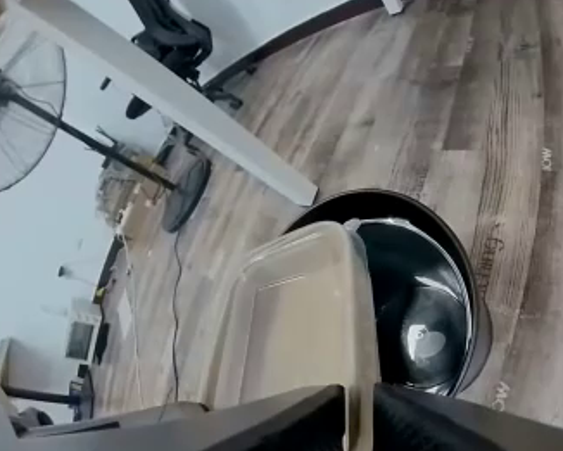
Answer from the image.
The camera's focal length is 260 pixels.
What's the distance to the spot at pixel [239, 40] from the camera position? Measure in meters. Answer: around 1.652 meters
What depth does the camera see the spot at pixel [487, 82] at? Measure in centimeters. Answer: around 46.5 centimeters
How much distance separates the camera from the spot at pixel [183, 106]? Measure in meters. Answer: around 0.457 meters
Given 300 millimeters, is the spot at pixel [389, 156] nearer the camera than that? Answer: no
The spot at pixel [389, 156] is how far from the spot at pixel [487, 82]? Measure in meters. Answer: around 0.310 meters
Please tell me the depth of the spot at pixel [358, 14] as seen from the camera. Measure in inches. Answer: around 43.3 inches
